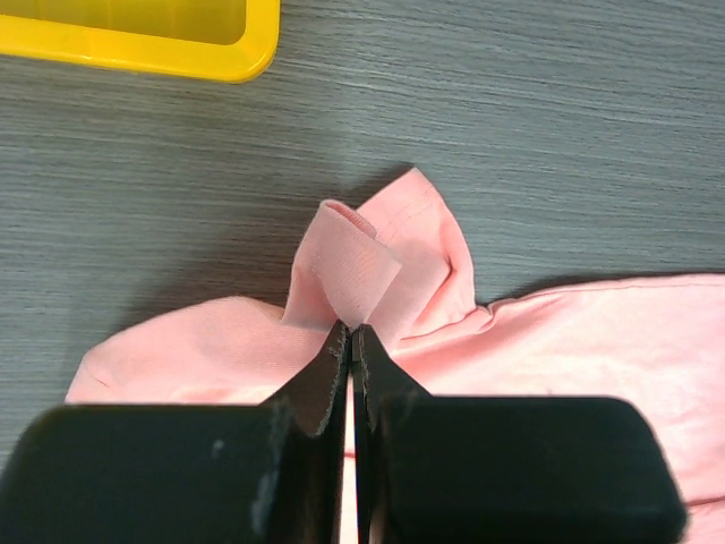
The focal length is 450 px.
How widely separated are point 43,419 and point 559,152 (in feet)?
0.914

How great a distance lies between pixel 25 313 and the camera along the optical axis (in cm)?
23.4

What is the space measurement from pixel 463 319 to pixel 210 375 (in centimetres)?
15.0

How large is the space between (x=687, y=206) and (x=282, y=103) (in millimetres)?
262

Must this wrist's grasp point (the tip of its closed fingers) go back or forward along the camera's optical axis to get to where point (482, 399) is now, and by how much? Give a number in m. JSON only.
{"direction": "back", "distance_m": 0.115}

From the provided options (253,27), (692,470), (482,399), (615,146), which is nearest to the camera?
(482,399)

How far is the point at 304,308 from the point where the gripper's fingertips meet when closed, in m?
0.030

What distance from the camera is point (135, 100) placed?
0.215m

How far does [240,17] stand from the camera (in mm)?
212

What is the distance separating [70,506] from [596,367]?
337 millimetres

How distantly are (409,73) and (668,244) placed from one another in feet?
0.674

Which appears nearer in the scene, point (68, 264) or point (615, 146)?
point (68, 264)

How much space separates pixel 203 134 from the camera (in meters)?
0.225

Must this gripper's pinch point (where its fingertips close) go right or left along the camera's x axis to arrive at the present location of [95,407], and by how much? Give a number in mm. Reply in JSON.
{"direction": "left", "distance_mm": 17}

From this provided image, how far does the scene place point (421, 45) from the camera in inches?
9.09

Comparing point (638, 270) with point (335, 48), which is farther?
point (638, 270)

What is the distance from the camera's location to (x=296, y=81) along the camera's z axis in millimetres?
225

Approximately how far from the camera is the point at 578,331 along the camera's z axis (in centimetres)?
29.6

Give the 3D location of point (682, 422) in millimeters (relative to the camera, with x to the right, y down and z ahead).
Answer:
(245, 113, 337)

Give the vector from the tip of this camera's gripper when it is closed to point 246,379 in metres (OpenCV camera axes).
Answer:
(-0.057, 0.036, 0.080)

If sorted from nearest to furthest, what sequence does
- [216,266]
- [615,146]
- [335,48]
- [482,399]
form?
[482,399], [335,48], [216,266], [615,146]

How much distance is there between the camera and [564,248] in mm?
278

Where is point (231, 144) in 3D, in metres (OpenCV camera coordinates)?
(-0.068, -0.067, 0.229)

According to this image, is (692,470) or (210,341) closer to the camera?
(210,341)

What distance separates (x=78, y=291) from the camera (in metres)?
0.235

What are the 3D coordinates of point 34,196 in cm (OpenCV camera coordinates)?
(-16.4, -3.9, 21.9)

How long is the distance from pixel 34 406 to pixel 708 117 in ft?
1.423
